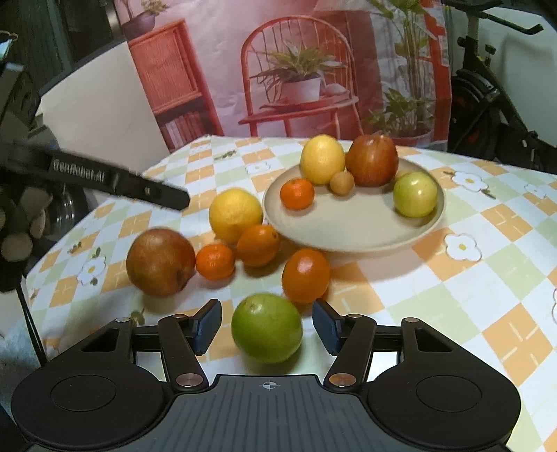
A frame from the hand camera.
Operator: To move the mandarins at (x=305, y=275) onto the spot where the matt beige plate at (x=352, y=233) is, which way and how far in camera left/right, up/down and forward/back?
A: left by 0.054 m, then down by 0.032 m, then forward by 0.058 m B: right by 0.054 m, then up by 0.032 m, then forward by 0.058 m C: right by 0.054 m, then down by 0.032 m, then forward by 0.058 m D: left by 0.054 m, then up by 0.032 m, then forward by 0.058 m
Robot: B
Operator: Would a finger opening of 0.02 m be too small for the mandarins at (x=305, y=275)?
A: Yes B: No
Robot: A
